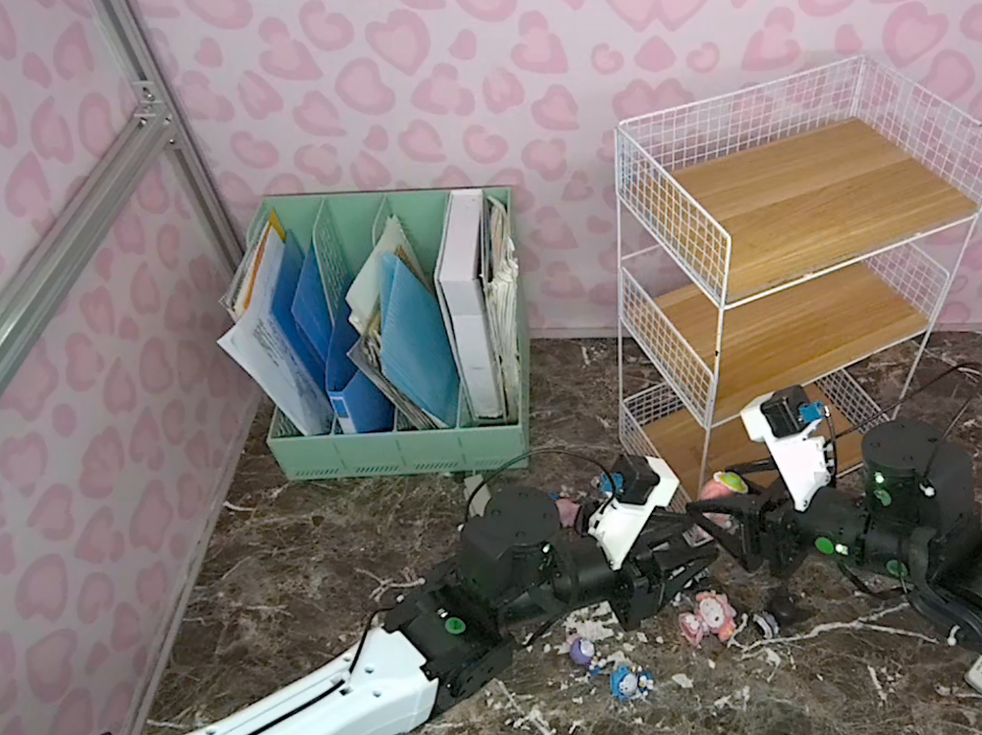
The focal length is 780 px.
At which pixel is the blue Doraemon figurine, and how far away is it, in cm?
(627, 684), 85.9 cm
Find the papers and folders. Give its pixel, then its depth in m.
(407, 347), 0.957 m
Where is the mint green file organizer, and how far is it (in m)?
(419, 449), 1.031 m
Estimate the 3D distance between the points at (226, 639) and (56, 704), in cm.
17.0
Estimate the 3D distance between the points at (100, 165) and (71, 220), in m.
0.100
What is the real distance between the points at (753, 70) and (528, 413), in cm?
54.3
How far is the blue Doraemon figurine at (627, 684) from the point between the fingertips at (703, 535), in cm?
24.7
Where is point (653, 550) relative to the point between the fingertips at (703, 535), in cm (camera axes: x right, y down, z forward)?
-5.0, 0.1, -6.5
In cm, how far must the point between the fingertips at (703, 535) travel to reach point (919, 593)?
21.1
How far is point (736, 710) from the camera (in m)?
0.868
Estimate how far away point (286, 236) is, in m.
1.053
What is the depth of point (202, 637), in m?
0.930
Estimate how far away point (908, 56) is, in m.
0.946
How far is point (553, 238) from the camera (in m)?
1.136
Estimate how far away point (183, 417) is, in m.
1.048
